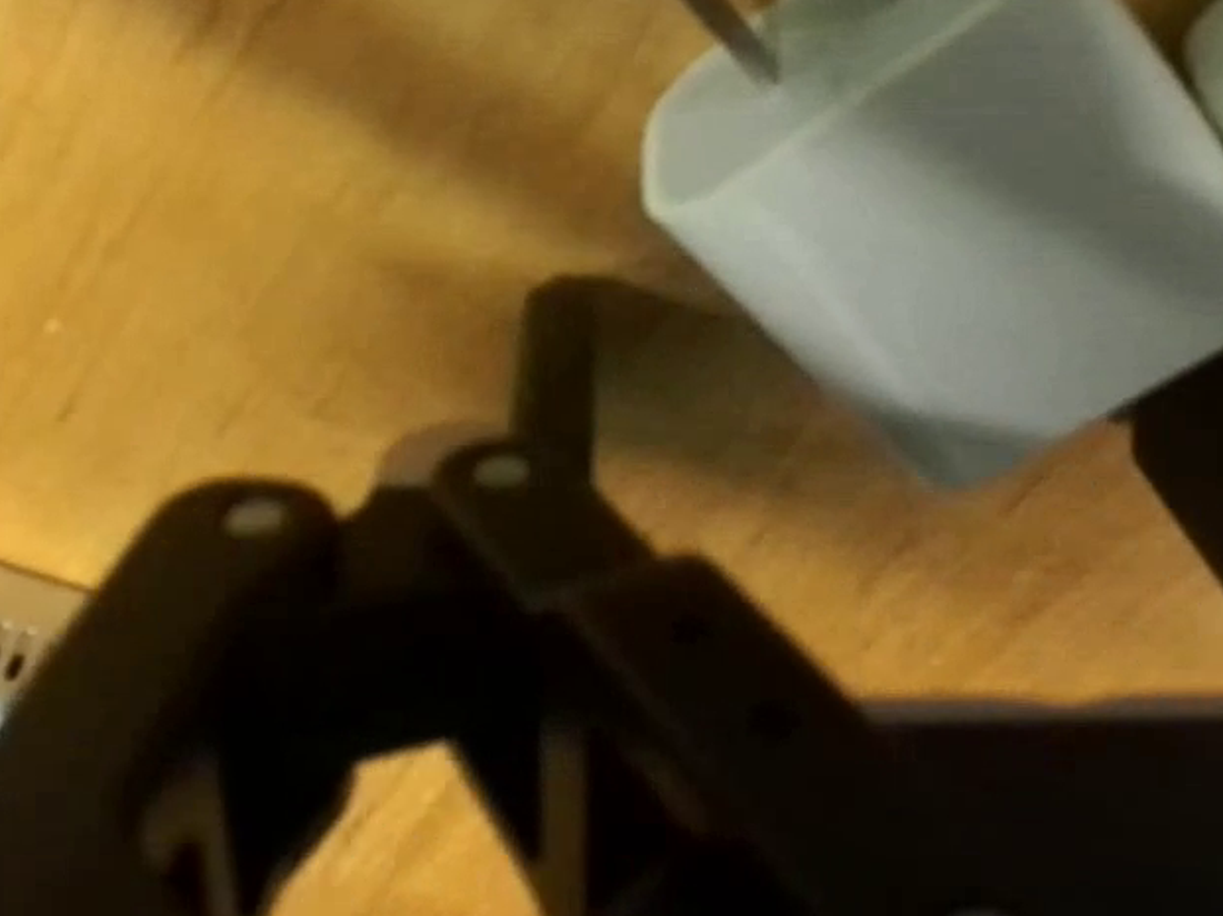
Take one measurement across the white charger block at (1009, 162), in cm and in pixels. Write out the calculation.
Real size: about 4.0 cm
Endpoints: (767, 329), (1160, 60)
Size in the image = sqrt((1160 - 767)^2 + (329 - 60)^2) = 476 px
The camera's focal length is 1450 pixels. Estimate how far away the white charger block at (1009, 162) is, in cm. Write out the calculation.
Distance from the camera = focal length * real size / size in the image = 1450 * 4.0 / 476 = 12.2 cm
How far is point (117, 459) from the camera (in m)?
0.174
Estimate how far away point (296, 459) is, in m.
0.174
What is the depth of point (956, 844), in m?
0.072
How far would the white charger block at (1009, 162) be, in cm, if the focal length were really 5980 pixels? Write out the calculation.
Distance from the camera = focal length * real size / size in the image = 5980 * 4.0 / 476 = 50.3 cm
